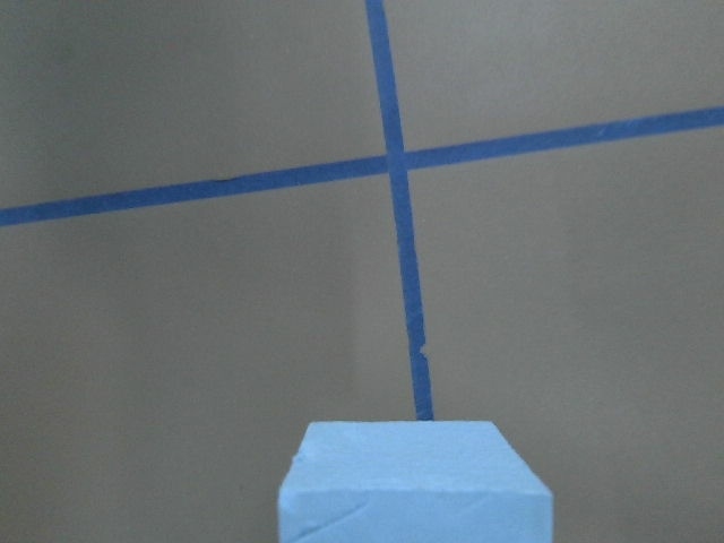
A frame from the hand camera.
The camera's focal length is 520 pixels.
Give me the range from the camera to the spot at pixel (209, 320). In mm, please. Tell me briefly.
Close to 301 mm.
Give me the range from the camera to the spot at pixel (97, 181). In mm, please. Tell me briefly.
Close to 305 mm.
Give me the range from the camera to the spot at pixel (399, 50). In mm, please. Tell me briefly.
Close to 297 mm.
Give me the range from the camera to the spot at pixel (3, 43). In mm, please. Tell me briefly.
Close to 310 mm.
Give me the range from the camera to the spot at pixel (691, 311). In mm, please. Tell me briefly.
Close to 288 mm.
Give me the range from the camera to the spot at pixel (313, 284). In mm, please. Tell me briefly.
Close to 297 mm.
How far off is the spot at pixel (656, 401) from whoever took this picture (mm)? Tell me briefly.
Roughly 288 mm.
